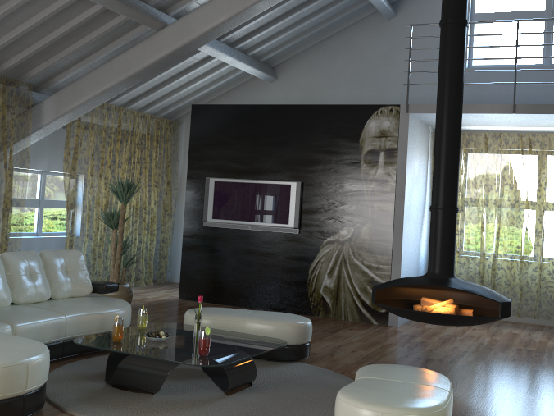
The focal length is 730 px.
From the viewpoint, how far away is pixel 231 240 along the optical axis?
30.9ft

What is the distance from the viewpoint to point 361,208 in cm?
876

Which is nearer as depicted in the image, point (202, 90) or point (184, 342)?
point (184, 342)

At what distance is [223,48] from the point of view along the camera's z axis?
370 inches

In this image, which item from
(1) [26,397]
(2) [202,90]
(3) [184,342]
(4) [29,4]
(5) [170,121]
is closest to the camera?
(1) [26,397]

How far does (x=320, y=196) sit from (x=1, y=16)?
417 centimetres

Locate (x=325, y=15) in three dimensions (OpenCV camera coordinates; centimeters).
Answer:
(68, -269, 1005)

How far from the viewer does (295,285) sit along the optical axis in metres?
9.06

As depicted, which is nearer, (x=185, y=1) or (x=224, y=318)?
(x=224, y=318)

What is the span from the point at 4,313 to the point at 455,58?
13.7ft

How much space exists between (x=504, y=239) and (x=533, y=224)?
1693mm

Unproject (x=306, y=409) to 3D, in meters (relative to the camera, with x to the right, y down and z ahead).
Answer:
(0.19, 1.29, 4.74)

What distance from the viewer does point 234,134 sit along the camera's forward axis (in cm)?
944

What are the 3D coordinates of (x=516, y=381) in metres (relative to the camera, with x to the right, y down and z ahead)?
(1.95, 1.41, 6.04)

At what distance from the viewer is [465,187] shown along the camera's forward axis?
14704mm

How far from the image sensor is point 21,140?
515 inches

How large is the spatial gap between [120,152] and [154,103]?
650cm

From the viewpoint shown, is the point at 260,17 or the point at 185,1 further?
the point at 260,17

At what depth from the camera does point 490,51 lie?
32.7 ft

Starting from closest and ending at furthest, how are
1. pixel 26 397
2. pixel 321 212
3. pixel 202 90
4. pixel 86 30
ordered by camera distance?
pixel 26 397, pixel 86 30, pixel 321 212, pixel 202 90

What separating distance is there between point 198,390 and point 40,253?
2118 millimetres

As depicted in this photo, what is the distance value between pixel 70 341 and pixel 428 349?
348 cm

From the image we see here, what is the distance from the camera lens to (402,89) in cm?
1029
